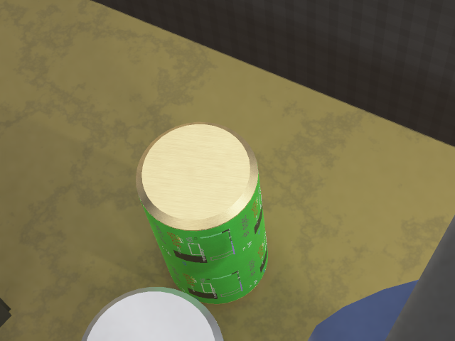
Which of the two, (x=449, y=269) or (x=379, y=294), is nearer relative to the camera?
(x=449, y=269)

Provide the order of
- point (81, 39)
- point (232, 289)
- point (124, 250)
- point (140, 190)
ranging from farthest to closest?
point (81, 39) > point (124, 250) > point (232, 289) > point (140, 190)

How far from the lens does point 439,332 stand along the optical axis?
8.30 inches

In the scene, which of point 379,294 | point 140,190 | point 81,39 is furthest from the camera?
point 81,39

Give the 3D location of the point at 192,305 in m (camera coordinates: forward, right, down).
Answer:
(0.413, -0.018, 0.068)

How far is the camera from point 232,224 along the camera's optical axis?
432mm

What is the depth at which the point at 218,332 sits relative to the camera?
1.338 ft

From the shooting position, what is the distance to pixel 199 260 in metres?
0.459

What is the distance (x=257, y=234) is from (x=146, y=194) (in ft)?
0.247

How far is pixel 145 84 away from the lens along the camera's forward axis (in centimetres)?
61.5

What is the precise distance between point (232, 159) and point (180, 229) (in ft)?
0.154

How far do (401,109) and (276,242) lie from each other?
0.950 ft

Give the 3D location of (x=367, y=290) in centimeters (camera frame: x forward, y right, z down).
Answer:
(52.3, 8.9, 7.6)

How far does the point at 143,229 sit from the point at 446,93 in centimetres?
31.8

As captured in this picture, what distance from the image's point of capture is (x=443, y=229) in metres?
0.538

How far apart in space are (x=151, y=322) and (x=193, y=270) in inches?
2.75

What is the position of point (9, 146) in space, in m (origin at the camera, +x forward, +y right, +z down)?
(0.600, -0.159, -0.017)

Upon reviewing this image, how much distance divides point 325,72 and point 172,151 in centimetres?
38.2

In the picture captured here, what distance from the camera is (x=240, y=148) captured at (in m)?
0.440

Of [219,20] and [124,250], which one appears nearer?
[124,250]

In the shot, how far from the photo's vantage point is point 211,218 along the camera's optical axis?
0.422m

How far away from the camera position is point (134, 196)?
1.872 feet
